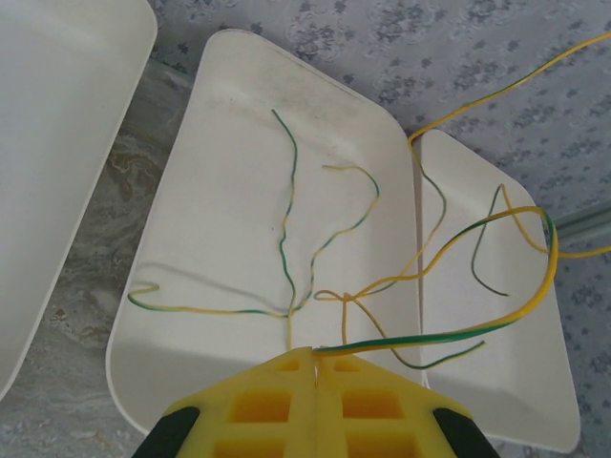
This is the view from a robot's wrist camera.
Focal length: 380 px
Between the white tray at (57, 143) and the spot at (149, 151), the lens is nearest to the white tray at (57, 143).
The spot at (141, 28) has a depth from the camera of 31.8 centimeters.
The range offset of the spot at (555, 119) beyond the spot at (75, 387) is 22.0 centimeters.
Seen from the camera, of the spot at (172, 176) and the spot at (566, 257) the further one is the spot at (566, 257).
